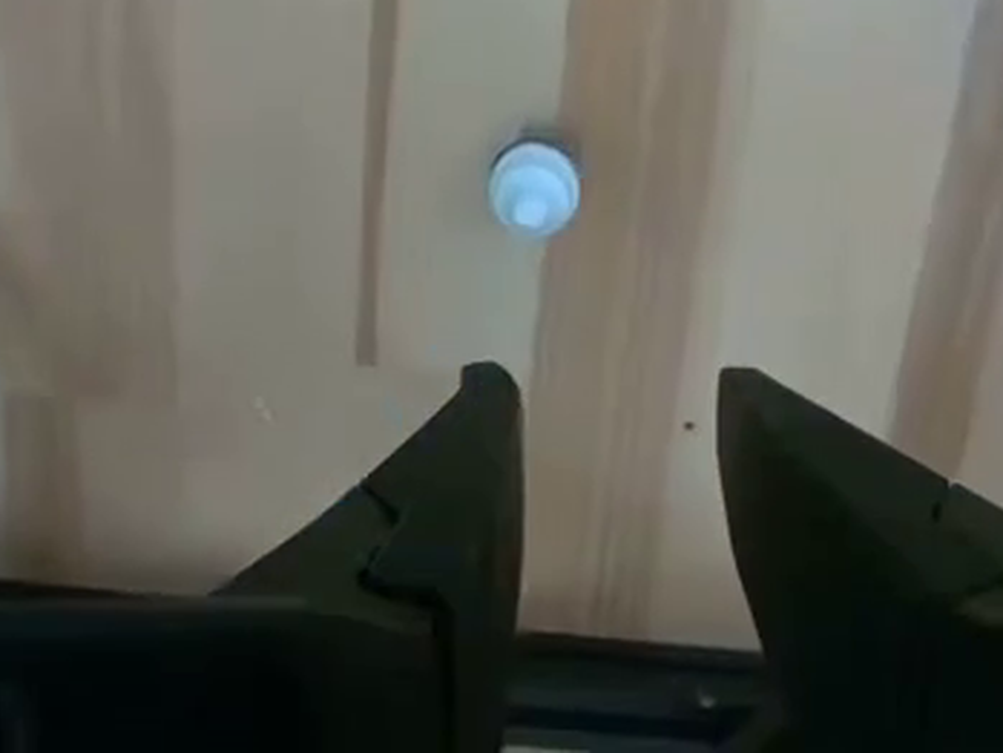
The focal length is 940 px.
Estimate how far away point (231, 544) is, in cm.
25.3
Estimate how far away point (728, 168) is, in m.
0.220
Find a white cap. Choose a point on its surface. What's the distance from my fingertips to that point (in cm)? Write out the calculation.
Where the fingertips would meet: pixel (623, 401), depth ~ 10.9 cm
White cap: pixel (533, 173), depth ~ 18.4 cm
Forward = object depth - fingertip depth = 18.4 - 10.9 = 7.5 cm
Right of the fingertips ~ -1.1 cm
Down from the fingertips ~ -3.2 cm
Distance = sqrt(forward**2 + right**2 + down**2) = sqrt(7.5**2 + (-1.1)**2 + (-3.2)**2) = 8.2 cm
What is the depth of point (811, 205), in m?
0.222
